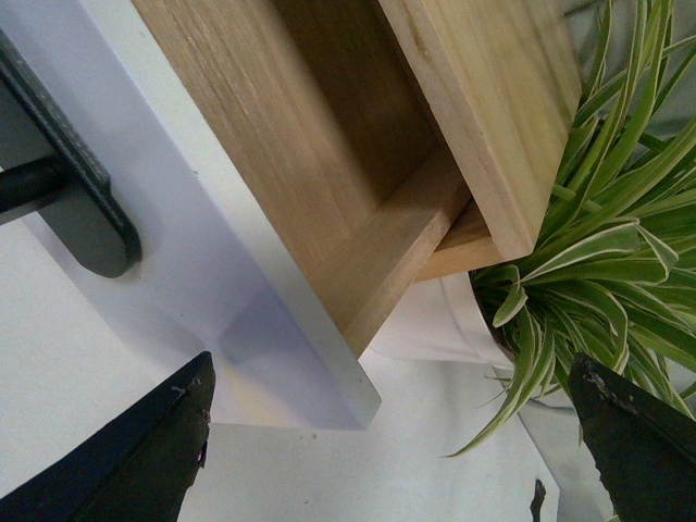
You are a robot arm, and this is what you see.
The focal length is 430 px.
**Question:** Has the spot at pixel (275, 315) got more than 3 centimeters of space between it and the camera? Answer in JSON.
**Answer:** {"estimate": true}

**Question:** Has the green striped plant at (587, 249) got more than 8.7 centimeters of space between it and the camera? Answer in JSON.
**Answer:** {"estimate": true}

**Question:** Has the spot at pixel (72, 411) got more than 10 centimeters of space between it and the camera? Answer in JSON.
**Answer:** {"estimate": true}

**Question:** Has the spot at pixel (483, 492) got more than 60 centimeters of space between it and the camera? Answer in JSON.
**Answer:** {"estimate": false}

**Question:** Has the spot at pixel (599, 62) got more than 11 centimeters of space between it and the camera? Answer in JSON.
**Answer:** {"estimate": true}

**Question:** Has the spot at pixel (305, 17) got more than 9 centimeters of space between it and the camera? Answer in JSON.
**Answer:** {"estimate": true}

